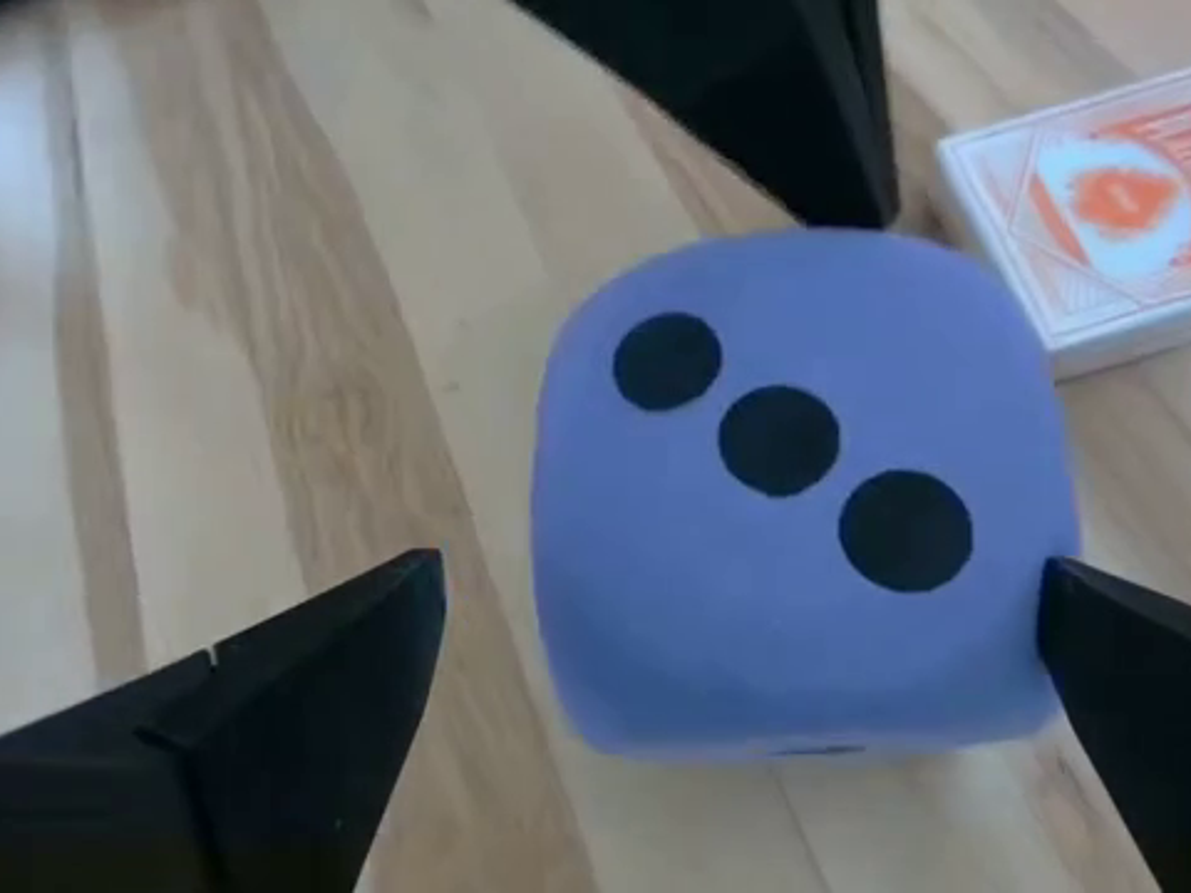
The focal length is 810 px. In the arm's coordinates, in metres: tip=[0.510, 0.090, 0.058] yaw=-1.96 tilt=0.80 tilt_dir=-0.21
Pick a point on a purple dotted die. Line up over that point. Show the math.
Purple dotted die: pixel (802, 499)
Where the gripper would land: (745, 586)
Offset right in the image ≈ 0.008 m
Offset up in the image ≈ 0.010 m
Image right, in the arm's axes = (cos(yaw), sin(yaw)) = (cos(-1.96), sin(-1.96)) = (-0.379, -0.925)
Image up, in the arm's axes = (-sin(yaw), cos(yaw)) = (0.925, -0.379)
Move = offset right · image right + offset up · image up = 0.008 · (-0.379, -0.925) + 0.010 · (0.925, -0.379) = (0.006, -0.011) m
Target = tip + move = (0.510, 0.090) + (0.006, -0.011) = (0.516, 0.079) m
Length of the move = √(0.006² + (-0.011)²) = 0.013 m
Lined up to begin with (within 0.02 m)? 0.013 < 0.02, so yes
